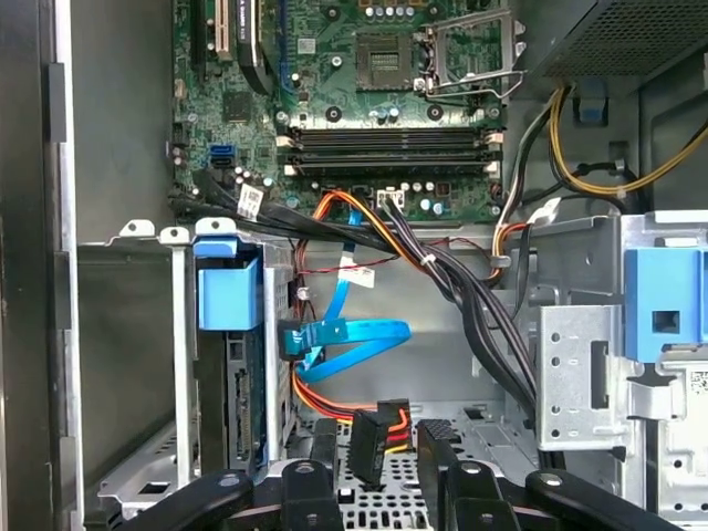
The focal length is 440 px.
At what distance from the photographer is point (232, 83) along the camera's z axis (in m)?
0.324

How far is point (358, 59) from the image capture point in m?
0.321

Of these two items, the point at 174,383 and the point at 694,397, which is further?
the point at 174,383

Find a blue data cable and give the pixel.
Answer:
[355,339]

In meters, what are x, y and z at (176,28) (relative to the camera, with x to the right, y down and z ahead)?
(-0.131, -0.181, 0.324)

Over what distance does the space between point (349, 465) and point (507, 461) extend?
127 mm

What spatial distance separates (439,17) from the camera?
321 millimetres

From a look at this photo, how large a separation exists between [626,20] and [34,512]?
356 millimetres

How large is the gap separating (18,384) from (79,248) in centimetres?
5.9

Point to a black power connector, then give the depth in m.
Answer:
[371, 439], 0.163 m

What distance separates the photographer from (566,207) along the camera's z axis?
0.321m

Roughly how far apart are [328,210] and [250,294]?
11.6 cm

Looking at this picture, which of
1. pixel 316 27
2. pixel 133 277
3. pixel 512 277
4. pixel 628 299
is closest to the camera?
pixel 628 299

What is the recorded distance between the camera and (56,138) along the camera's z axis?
175 millimetres

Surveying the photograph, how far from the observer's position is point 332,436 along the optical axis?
0.142 metres

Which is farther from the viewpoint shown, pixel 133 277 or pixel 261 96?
pixel 261 96

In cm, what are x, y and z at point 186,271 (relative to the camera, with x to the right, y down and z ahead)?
(-7.2, 0.0, 19.2)

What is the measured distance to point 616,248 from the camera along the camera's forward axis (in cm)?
18.3

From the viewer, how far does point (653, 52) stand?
0.856 feet
